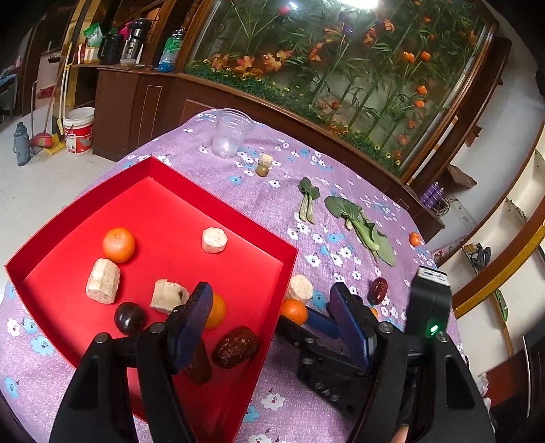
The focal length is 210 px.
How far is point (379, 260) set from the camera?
392 mm

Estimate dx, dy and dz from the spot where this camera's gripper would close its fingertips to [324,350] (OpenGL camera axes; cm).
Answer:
(4.2, -6.2, -1.2)

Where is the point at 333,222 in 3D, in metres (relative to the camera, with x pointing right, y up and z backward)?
(0.119, 0.015, -0.391)

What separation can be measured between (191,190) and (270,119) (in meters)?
1.119

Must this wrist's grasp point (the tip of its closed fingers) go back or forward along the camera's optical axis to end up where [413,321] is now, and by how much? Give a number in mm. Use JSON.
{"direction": "back", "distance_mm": 41}

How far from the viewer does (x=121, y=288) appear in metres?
0.149

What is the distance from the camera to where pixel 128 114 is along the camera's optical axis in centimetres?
98.0

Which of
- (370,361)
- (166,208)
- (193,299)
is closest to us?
(370,361)

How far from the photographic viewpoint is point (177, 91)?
3.397 feet

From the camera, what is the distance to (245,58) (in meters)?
0.944

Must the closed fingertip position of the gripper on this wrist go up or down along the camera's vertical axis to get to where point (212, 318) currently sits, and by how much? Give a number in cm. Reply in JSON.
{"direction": "down", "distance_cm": 3.9}

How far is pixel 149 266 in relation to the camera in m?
0.178

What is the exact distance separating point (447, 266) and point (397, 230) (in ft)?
3.550

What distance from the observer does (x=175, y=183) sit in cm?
24.6

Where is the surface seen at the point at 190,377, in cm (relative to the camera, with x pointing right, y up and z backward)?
(-6.2, -11.2, -12.1)

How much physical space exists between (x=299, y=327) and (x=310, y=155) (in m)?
0.547

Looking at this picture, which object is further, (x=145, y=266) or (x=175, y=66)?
(x=175, y=66)

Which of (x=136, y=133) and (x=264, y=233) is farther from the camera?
(x=136, y=133)

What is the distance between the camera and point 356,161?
1296 mm

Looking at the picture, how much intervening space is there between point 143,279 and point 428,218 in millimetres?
1825

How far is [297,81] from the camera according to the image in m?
1.060

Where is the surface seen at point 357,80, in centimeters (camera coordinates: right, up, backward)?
(54.9, 95.6, -100.9)

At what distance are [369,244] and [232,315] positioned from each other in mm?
316

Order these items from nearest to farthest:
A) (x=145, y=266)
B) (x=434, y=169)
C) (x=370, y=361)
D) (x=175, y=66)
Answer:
(x=370, y=361)
(x=145, y=266)
(x=175, y=66)
(x=434, y=169)

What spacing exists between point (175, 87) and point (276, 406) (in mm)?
1524

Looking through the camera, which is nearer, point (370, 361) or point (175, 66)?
point (370, 361)

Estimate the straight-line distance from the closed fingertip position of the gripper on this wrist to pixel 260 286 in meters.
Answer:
0.105
